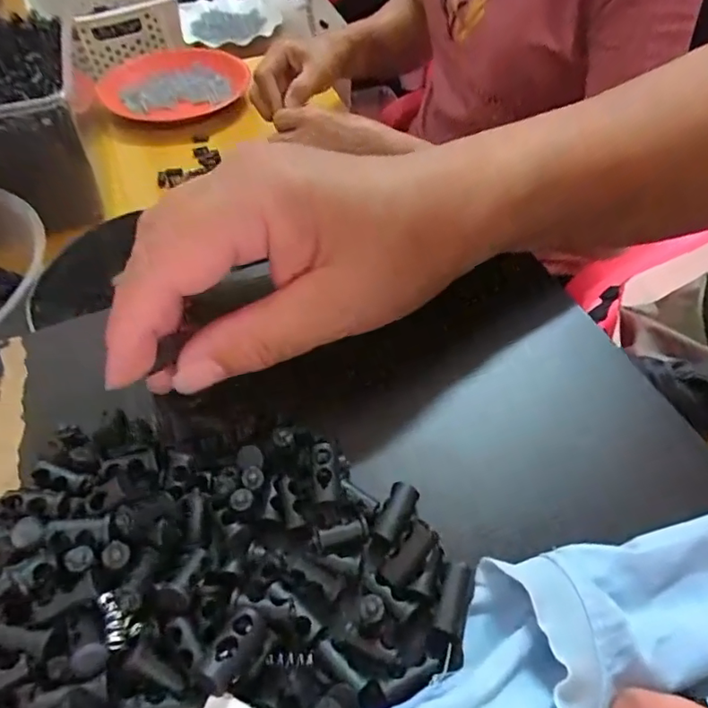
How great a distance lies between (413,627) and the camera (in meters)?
0.138

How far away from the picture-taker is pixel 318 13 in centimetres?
98.1

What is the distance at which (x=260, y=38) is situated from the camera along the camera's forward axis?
2.903 ft

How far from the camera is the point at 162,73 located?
0.748m

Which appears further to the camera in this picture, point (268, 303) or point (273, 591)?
point (268, 303)

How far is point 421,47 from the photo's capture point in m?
0.768

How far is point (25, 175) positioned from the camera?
1.606 feet

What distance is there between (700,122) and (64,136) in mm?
487

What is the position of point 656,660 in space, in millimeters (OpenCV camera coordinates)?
(74, 75, 129)

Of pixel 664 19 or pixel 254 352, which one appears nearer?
pixel 254 352

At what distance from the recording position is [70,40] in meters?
0.724

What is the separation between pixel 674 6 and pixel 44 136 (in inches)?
19.95

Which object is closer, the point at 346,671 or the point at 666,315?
the point at 346,671

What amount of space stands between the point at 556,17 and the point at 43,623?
1.659 ft

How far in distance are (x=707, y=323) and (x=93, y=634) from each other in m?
0.835

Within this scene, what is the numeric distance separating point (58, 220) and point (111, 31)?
0.411m

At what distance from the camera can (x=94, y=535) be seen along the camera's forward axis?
0.136 m

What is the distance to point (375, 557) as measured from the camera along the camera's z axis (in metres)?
0.148

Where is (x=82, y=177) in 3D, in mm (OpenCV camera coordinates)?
(-264, -171, 511)

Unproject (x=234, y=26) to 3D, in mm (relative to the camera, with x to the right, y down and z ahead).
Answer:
(-217, -594, 954)

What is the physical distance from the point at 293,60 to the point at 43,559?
0.599 m

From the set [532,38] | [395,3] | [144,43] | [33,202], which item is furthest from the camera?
[144,43]

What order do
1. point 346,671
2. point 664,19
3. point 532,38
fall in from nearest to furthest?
point 346,671
point 664,19
point 532,38
